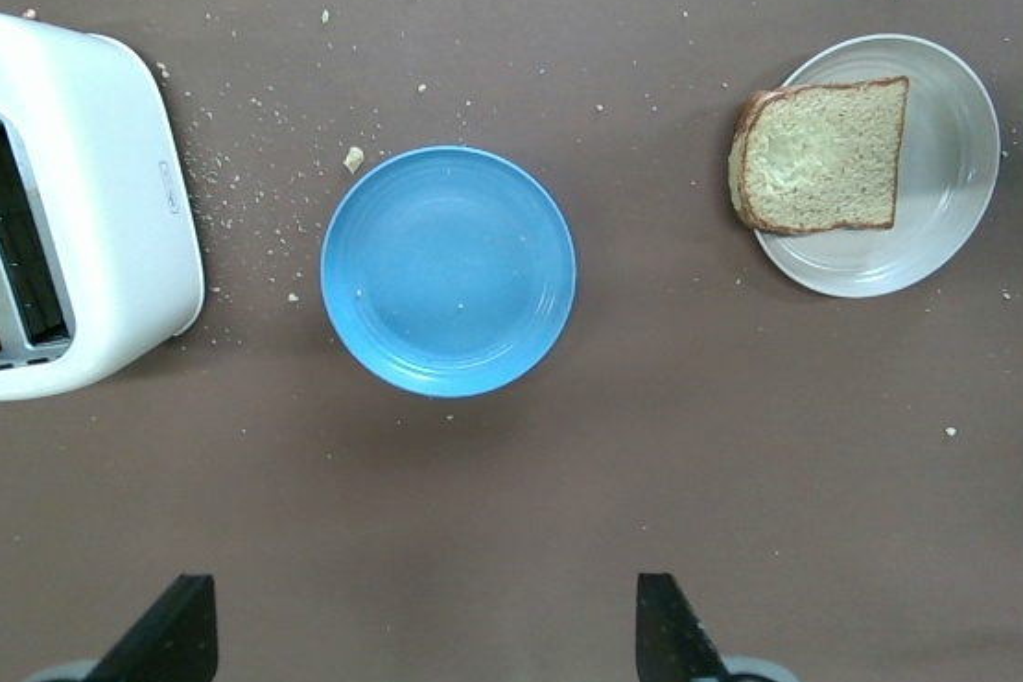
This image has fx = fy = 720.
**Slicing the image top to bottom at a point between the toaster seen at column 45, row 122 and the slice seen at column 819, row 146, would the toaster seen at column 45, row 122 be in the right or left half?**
left

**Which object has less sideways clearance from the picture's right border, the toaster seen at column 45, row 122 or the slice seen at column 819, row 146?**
the slice

